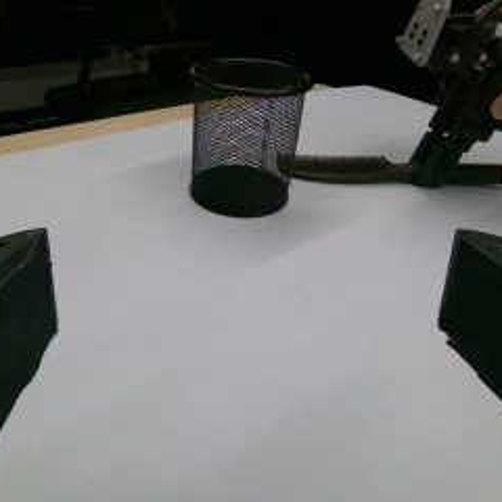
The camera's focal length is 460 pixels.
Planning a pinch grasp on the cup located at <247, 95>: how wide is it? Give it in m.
0.076 m.
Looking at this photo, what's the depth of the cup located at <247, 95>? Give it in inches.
11.7 in.
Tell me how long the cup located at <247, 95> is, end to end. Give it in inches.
5.0 in.
